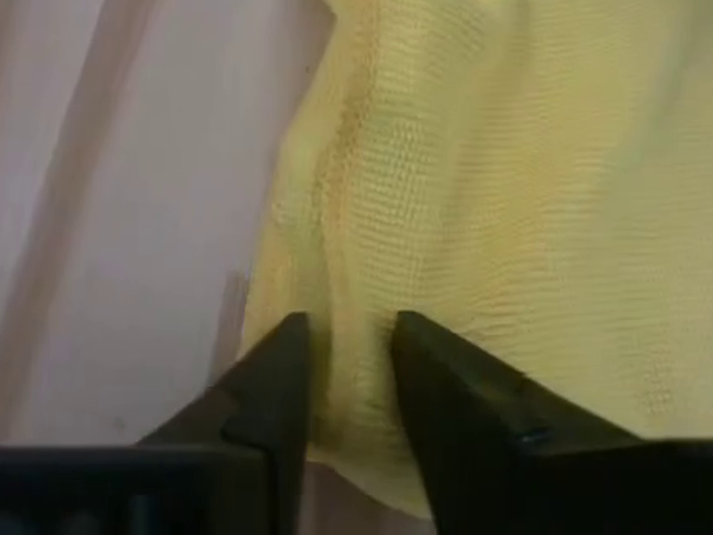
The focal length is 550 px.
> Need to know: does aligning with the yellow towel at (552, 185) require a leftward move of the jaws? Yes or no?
No
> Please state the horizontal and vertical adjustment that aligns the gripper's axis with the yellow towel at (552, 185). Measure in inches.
1.9 in right, then 0.9 in up
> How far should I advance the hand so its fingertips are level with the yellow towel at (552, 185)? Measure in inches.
Around 0.8 in
